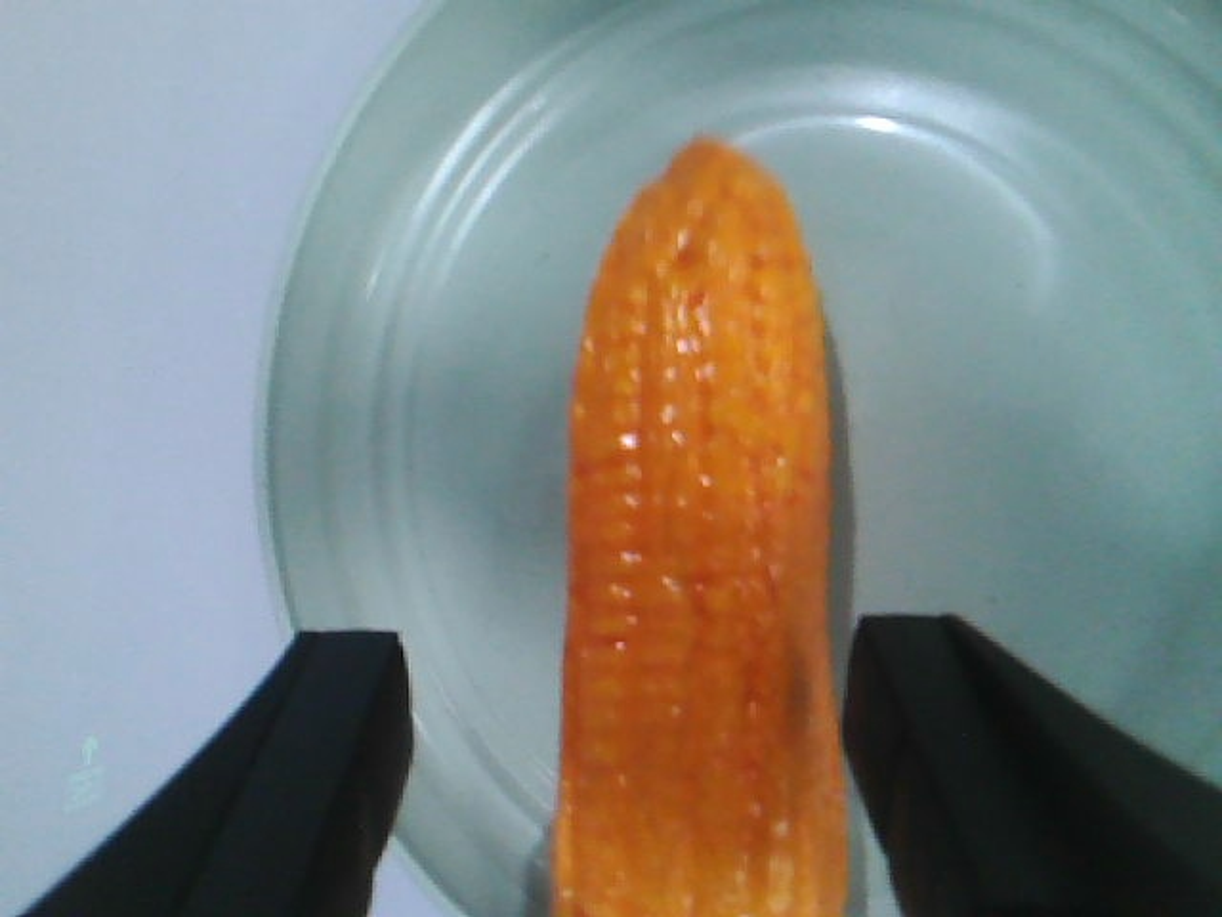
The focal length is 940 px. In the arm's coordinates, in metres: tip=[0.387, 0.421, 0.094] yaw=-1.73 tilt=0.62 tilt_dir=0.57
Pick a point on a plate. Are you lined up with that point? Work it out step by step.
Plate: at (999, 170)
Going straight down, the gripper lands at: (689, 669)
Offset right in the image ~ 0.042 m
Offset up in the image ~ 0.077 m
Image right, in the arm's axes = (cos(yaw), sin(yaw)) = (cos(-1.73), sin(-1.73)) = (-0.159, -0.987)
Image up, in the arm's axes = (-sin(yaw), cos(yaw)) = (0.987, -0.159)
Move = offset right * image right + offset up * image up = 0.042 * (-0.159, -0.987) + 0.077 * (0.987, -0.159) = (0.069, -0.054) m
New position = tip + move = (0.387, 0.421) + (0.069, -0.054) = (0.456, 0.367) m
Length of the move = sqrt(0.069**2 + (-0.054)**2) = 0.088 m
Lined up (within 0.02 m)? 0.088 >= 0.02, so no
